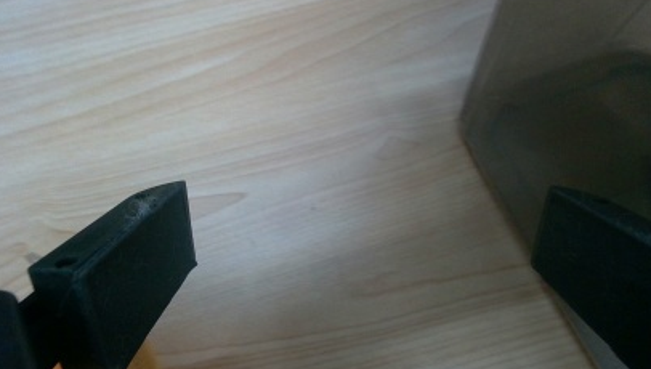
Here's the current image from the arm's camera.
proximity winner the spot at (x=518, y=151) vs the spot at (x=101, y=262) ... The spot at (x=101, y=262).
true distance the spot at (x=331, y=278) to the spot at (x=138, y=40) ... 171 millimeters.
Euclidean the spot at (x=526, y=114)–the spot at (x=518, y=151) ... 22 millimeters.
